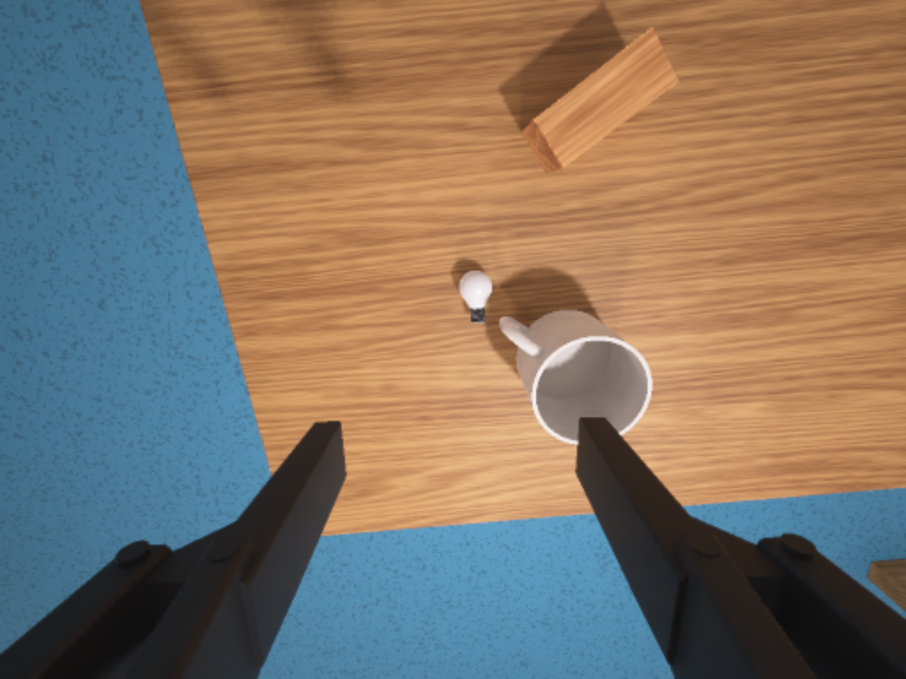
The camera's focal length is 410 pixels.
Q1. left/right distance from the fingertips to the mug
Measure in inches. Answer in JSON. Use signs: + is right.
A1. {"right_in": 4.6}

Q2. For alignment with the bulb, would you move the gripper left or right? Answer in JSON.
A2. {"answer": "right"}

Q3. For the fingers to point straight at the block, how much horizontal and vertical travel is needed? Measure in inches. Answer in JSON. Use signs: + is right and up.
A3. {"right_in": 3.8, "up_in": 5.5}

